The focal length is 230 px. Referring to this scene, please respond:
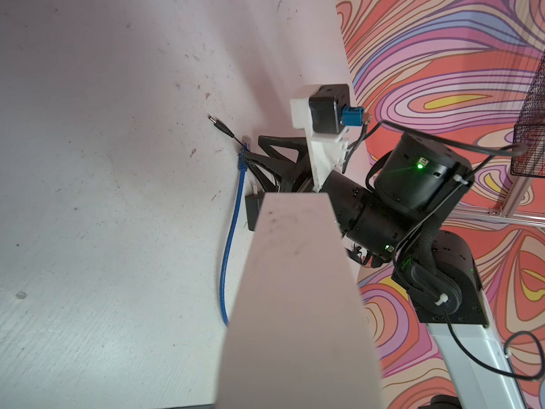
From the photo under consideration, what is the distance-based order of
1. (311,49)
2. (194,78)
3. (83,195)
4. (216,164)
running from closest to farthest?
1. (83,195)
2. (194,78)
3. (216,164)
4. (311,49)

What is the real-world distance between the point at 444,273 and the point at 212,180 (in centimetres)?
26.4

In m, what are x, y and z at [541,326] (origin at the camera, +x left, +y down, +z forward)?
(-0.775, 0.330, 0.591)

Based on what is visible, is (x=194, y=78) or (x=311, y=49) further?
(x=311, y=49)

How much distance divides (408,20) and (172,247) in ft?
2.083

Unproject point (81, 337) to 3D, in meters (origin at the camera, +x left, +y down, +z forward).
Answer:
(0.157, 0.103, 0.208)

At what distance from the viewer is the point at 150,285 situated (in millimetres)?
247

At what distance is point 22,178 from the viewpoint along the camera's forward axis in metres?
0.171

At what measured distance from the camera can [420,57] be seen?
52.4cm

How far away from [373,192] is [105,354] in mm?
297

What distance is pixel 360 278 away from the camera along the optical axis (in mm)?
902

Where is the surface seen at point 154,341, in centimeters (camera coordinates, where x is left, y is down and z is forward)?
(12.3, 13.5, 25.7)

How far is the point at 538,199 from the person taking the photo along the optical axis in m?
0.662

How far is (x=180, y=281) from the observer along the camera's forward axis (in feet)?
0.893

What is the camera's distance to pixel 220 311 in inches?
12.77

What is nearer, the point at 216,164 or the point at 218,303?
the point at 216,164

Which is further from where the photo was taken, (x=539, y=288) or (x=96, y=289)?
(x=539, y=288)

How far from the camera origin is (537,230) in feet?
2.303

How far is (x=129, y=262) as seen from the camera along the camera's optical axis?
228mm

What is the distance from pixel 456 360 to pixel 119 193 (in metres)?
0.367

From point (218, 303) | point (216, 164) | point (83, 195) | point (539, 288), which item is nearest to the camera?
point (83, 195)

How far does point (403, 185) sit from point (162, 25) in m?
0.266

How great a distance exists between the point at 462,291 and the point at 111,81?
13.73 inches
